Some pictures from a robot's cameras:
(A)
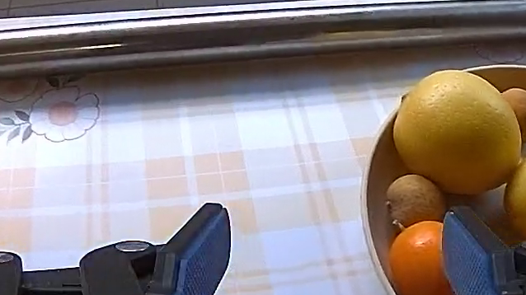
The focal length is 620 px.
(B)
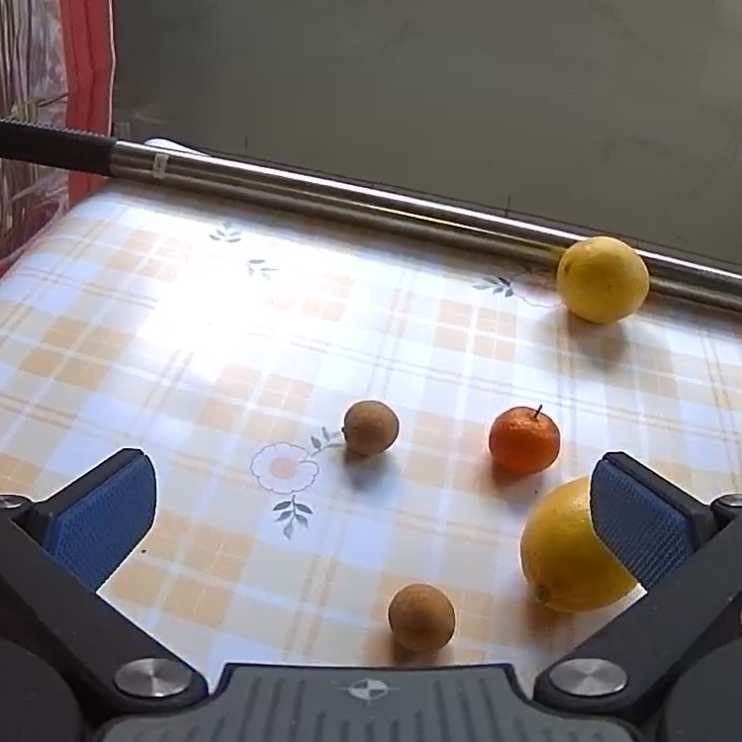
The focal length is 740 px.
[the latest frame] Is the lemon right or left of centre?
right
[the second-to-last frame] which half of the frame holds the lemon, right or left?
right
